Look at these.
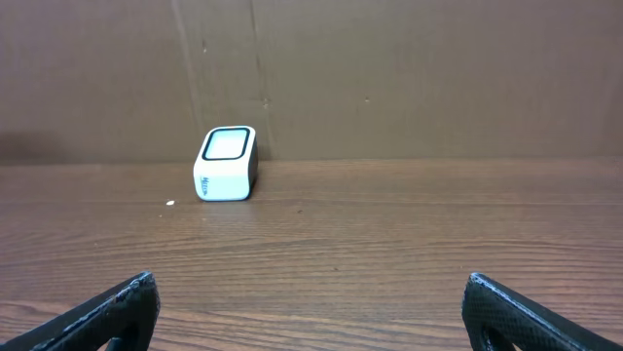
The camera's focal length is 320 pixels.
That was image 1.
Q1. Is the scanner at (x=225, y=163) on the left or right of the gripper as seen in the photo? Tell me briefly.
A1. Going by the photo, left.

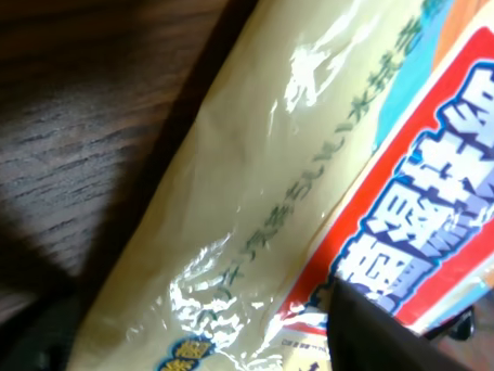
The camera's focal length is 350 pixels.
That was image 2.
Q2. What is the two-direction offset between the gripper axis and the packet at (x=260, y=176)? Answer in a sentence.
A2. You'd go 1.5 cm right and 3.8 cm up.

